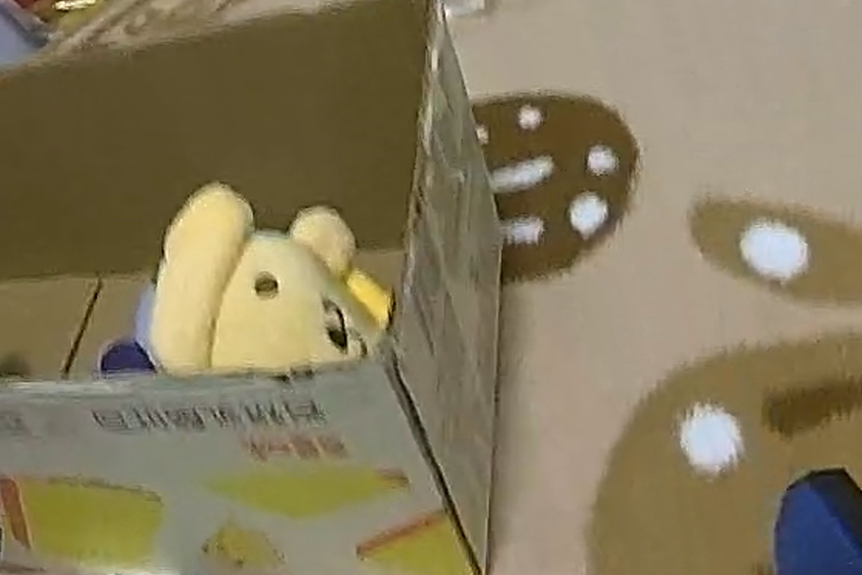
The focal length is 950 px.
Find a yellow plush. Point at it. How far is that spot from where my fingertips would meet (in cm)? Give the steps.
Where the fingertips would meet: pixel (396, 468), depth ≈ 12.9 cm
Yellow plush: pixel (241, 299), depth ≈ 25.6 cm
Ahead = object depth - fingertip depth = 25.6 - 12.9 = 12.7 cm
Right of the fingertips ≈ -4.1 cm
Down from the fingertips ≈ -1.1 cm
Straight-line distance = √(ahead² + right² + down²) = √(12.7² + (-4.1)² + (-1.1)²) = 13.4 cm
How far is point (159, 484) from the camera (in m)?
0.233
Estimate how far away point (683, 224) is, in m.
0.345
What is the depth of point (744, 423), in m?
0.274
